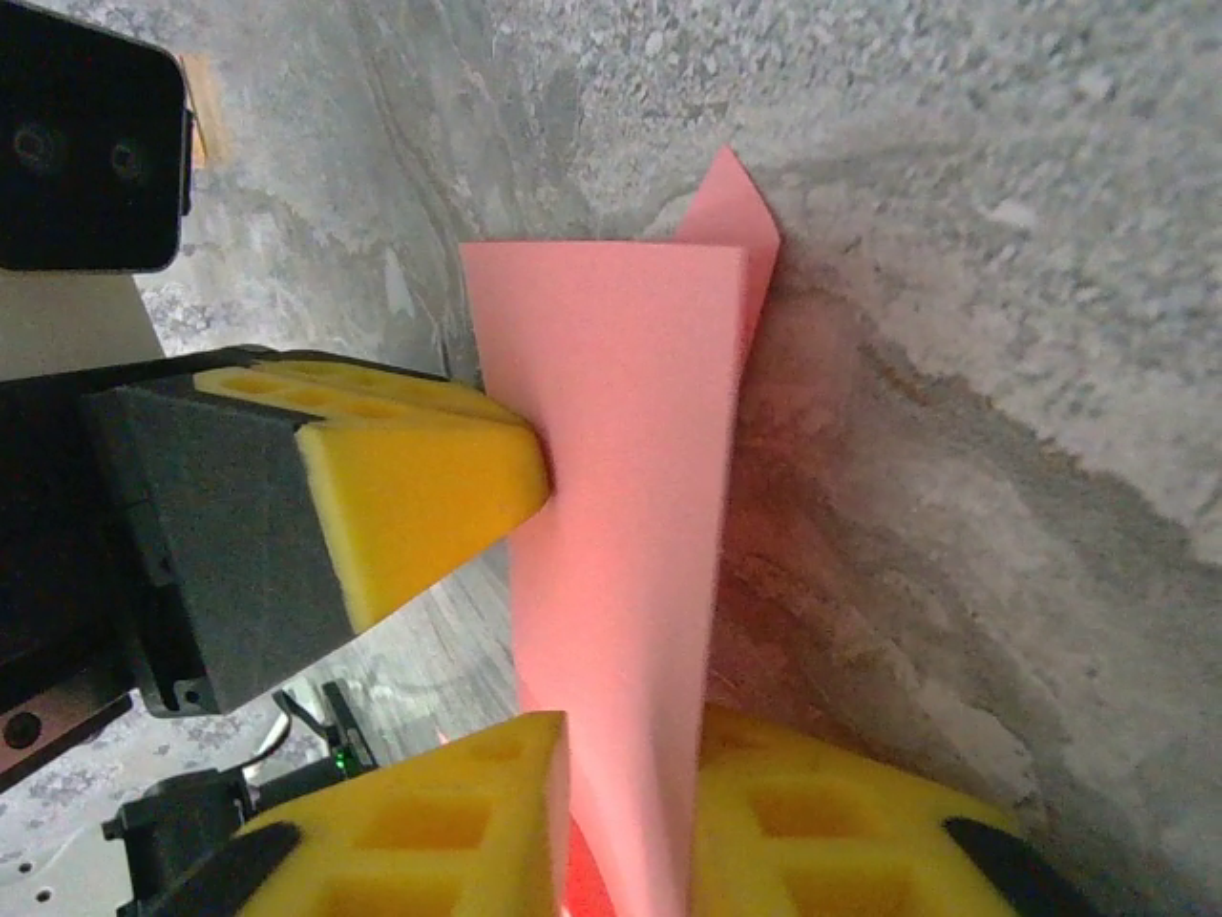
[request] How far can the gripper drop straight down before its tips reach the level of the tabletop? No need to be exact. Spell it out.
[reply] Two centimetres.
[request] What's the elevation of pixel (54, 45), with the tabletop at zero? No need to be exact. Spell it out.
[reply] Six centimetres.
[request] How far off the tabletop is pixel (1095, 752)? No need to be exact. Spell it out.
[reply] Zero centimetres.
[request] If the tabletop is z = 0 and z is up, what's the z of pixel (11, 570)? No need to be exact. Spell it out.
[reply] Eight centimetres.
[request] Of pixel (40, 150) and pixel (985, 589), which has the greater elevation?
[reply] Pixel (40, 150).
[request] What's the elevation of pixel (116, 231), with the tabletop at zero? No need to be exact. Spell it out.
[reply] Six centimetres.
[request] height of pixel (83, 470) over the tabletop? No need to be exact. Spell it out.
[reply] Seven centimetres.
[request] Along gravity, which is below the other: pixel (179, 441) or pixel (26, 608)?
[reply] Pixel (179, 441).
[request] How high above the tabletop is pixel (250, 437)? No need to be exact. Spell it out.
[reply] Five centimetres.
